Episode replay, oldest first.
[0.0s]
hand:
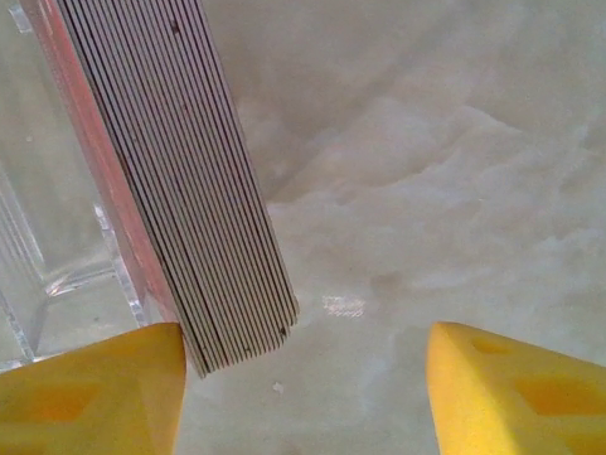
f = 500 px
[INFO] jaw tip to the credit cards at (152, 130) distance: 49 mm
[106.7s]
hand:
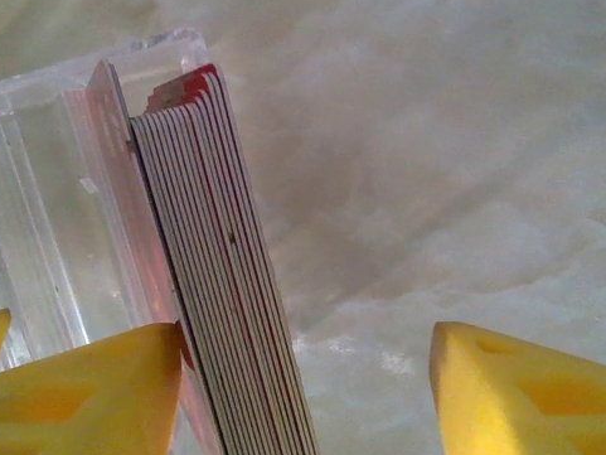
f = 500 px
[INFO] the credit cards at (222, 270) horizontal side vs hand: left
